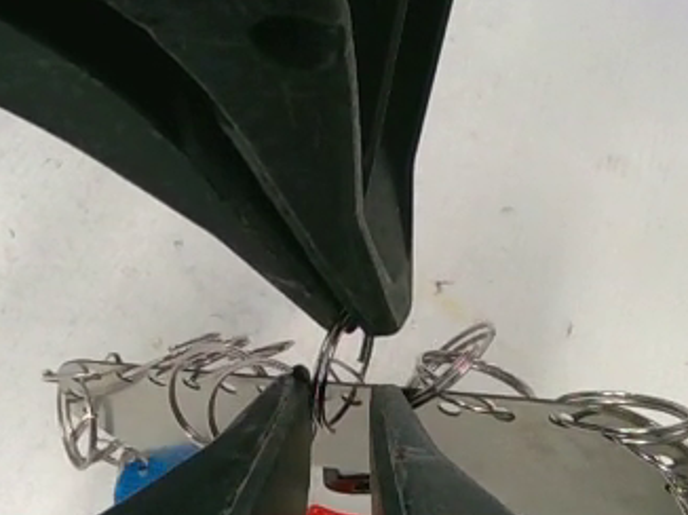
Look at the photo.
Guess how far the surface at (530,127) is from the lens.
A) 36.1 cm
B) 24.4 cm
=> A
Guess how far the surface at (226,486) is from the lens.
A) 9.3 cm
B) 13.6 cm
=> A
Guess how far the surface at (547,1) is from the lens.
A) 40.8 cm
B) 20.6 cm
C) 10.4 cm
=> A
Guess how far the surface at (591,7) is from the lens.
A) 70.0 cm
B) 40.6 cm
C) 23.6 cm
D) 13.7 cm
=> B
